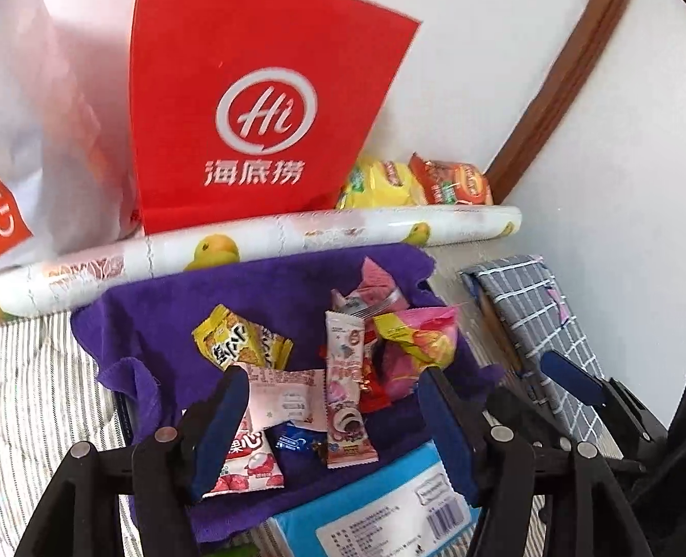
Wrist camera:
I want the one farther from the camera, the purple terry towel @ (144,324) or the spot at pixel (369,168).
The spot at pixel (369,168).
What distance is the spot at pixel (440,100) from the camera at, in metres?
About 0.447 m.
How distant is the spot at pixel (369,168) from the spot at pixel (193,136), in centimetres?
About 25.9 cm.
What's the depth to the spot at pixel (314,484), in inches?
About 7.9 in.
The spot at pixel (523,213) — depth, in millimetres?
About 647 mm.
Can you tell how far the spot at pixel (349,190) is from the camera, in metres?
About 0.389 m.
